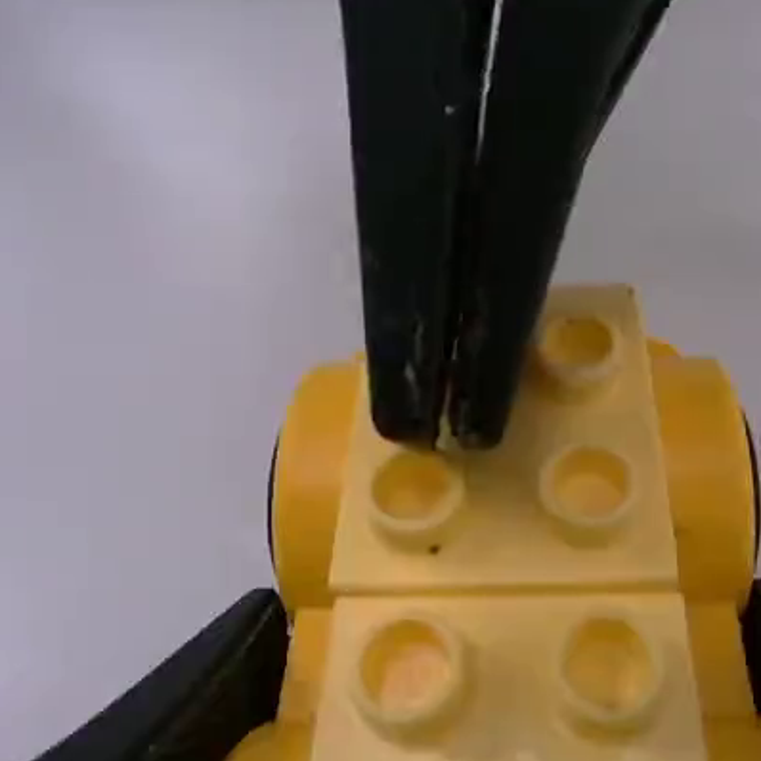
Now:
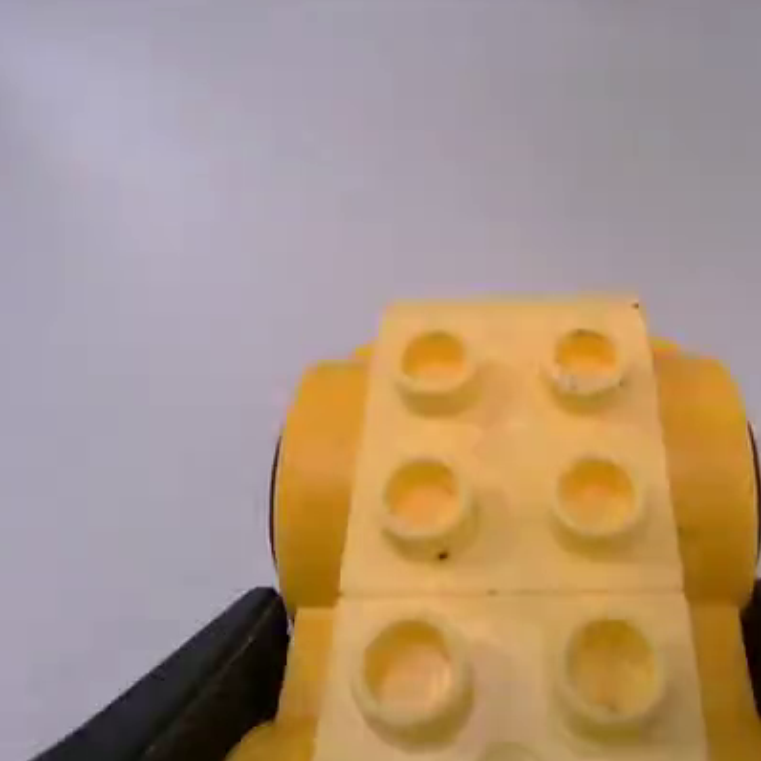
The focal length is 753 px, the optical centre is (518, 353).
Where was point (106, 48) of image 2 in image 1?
[212, 77]
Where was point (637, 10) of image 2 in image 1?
[740, 20]
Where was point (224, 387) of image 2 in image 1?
hidden
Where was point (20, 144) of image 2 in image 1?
[135, 174]
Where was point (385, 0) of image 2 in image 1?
hidden
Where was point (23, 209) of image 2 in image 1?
[142, 239]
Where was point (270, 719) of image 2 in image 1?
on the gripper
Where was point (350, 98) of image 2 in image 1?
hidden
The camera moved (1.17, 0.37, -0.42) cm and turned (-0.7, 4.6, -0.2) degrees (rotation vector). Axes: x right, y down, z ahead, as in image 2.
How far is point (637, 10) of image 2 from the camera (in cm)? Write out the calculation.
Match in image 1: (740, 20)
Lens distortion: small
With the camera's turn undone = (740, 20) rotated by (0.7, -4.6, 0.2) degrees = (678, 16)
Shift in x = 678 - 637 = 41 px
Pixels from centre = 678 - 518 = 160 px
Depth = (focal length × move right - pixels from centre × move ahead) / shift = (753 × 1.17 - 160 × (-0.42)) / 41 = (881.01 - (-67.2)) / 41 = 948.21 / 41 = 23.1 cm
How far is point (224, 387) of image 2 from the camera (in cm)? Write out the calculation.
Match in image 1: hidden, so can't triangulate
Depth by eye ≈ 13.4 cm
